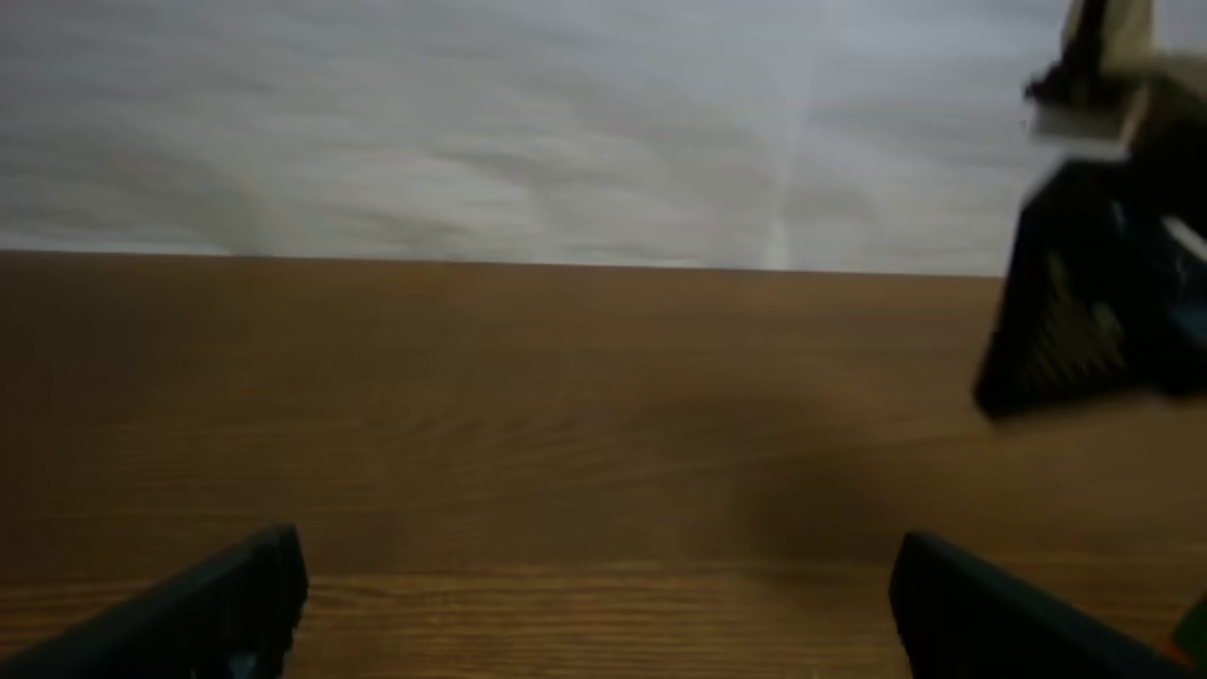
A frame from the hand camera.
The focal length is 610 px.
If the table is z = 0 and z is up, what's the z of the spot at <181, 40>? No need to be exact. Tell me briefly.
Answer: Its height is 197 millimeters.
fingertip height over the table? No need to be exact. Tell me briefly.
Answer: I'd estimate 175 millimeters.
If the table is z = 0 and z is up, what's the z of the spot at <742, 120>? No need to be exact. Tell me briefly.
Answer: Its height is 154 millimeters.
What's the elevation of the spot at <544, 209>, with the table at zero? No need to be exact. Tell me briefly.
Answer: Its height is 57 millimeters.
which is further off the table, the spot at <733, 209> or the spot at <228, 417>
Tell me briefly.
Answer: It's the spot at <733, 209>.
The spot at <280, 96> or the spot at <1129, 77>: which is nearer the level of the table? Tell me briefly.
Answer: The spot at <280, 96> is lower.
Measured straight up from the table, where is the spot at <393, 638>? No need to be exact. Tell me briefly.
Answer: It's 0 millimeters up.
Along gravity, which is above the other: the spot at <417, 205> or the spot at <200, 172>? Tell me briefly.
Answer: The spot at <200, 172> is higher.
